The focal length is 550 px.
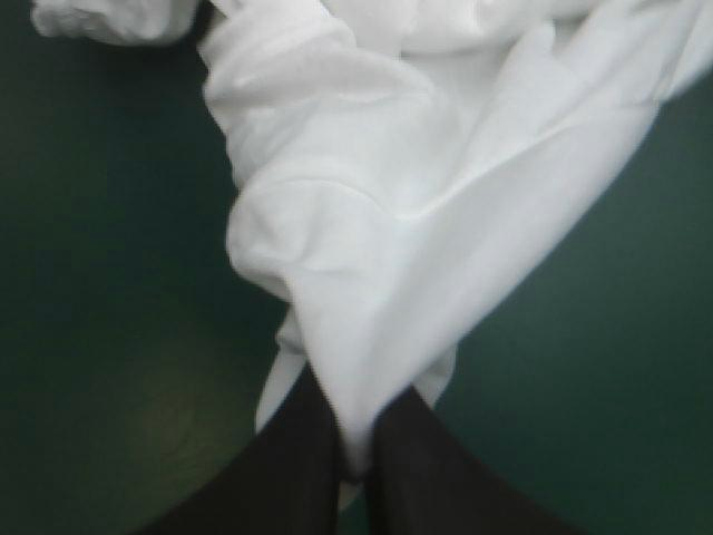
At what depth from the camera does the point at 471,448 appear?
254 mm

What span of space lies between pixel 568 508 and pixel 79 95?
0.297 metres

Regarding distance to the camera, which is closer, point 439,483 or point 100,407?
point 439,483

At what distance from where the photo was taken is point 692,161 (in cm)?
24.8

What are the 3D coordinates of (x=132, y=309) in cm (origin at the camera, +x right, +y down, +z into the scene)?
(-10.5, 3.3, 26.4)

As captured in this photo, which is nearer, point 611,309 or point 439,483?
point 439,483

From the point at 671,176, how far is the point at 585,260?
0.052 metres

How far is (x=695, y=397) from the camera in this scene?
0.819 feet

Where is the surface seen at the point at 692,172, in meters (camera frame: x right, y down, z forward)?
(0.152, -0.030, 0.248)

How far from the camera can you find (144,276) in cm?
26.3

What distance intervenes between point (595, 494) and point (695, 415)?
5.7 cm

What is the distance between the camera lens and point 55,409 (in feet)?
0.879

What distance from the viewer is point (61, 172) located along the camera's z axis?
0.860ft

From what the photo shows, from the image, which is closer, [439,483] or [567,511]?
[439,483]

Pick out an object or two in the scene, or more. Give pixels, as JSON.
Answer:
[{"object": "T-shirt", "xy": [389, 223]}]

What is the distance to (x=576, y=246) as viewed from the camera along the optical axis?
0.252 m

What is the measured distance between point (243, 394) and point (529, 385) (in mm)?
133

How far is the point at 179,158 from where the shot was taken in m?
0.260
